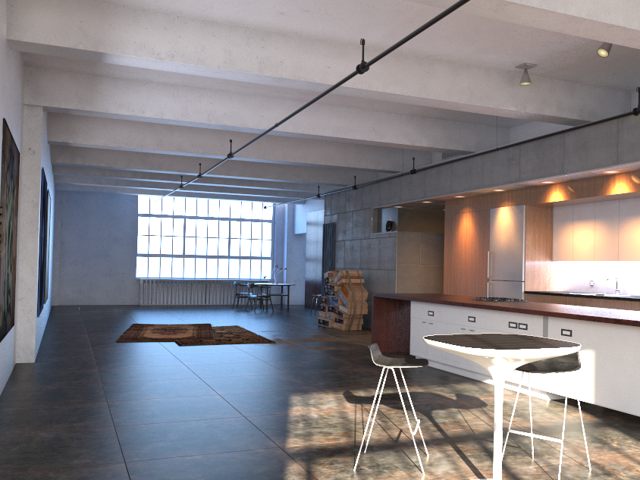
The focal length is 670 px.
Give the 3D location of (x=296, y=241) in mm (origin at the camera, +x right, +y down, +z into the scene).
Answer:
(-806, 58, 23970)

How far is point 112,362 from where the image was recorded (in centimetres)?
950

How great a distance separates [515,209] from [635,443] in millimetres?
6056

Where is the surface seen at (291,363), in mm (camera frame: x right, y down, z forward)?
(-395, 1742, 9489)

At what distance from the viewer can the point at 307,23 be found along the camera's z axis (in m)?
7.27

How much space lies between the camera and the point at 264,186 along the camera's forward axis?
719 inches

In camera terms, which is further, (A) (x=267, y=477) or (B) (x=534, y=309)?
(B) (x=534, y=309)

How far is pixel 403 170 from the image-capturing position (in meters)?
13.6

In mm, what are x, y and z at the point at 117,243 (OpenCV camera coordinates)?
(-6501, 106, 22322)

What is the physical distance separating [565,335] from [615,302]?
259cm

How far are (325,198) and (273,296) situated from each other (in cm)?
703

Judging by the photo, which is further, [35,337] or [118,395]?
[35,337]

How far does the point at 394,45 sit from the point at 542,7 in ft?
4.17

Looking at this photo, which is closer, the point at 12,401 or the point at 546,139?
the point at 12,401

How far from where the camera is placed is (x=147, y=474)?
445 centimetres

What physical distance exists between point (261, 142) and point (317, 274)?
8.56 meters

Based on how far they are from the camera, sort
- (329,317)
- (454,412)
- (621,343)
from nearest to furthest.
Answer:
(621,343) < (454,412) < (329,317)

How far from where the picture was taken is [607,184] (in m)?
8.97

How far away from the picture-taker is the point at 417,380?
816cm

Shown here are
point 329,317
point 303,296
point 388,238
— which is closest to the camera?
point 388,238

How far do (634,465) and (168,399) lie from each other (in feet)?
14.5

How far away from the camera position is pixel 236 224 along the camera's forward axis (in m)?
23.8

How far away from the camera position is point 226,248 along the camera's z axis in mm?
23623
